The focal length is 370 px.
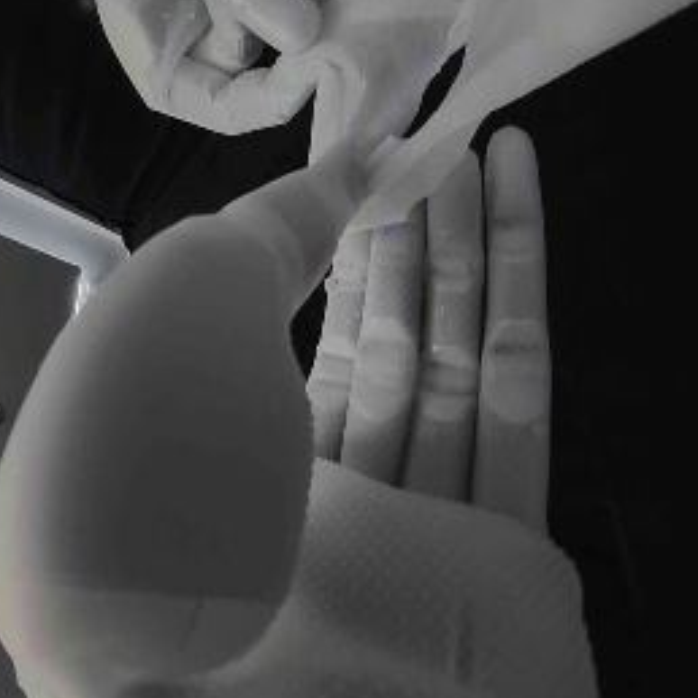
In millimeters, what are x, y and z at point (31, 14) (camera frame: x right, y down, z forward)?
(-936, -813, 625)

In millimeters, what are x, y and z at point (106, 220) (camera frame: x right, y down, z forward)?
(-1075, -448, 1350)

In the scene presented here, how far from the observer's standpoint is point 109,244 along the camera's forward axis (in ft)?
4.310

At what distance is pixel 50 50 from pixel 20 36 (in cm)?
11.3

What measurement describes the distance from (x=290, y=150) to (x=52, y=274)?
1.004 m

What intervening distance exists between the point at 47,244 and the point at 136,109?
56.1cm

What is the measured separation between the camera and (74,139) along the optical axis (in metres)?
1.025

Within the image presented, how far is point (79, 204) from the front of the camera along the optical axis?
48.97 inches

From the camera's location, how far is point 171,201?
1.202 m

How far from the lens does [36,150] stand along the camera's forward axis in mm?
970

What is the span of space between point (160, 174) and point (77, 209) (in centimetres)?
42.2

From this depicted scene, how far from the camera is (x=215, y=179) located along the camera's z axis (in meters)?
1.040

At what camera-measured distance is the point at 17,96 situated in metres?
0.782

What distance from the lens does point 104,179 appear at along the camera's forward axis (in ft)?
4.005

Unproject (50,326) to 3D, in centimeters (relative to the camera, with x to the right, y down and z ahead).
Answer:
(-103.5, -3.5, 99.8)

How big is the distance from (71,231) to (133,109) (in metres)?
0.500

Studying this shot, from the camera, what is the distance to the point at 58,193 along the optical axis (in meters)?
1.152
